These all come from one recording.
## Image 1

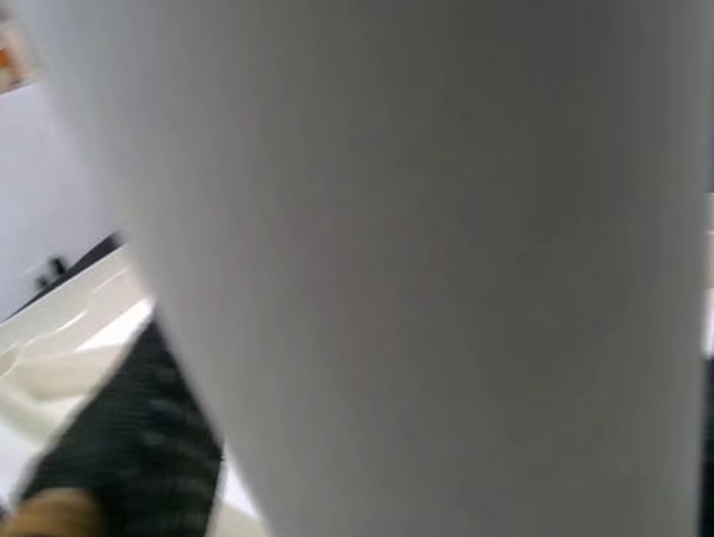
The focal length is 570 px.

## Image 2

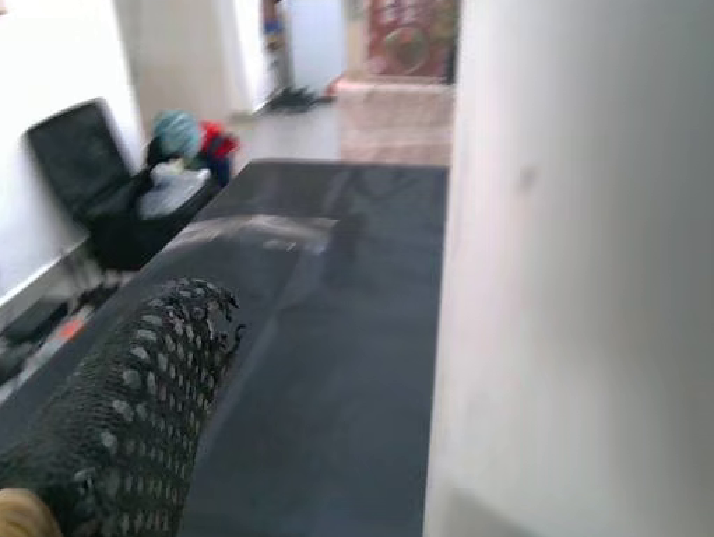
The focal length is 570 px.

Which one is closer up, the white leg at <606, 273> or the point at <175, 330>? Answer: The white leg at <606, 273>
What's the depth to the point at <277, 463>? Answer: 10.7 inches
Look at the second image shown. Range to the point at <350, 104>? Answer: 43.0 inches
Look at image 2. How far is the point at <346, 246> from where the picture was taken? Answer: 19.2 inches
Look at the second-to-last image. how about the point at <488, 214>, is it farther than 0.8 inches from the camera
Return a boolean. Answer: True
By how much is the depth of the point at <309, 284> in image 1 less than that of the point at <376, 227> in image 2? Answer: 18.5 inches
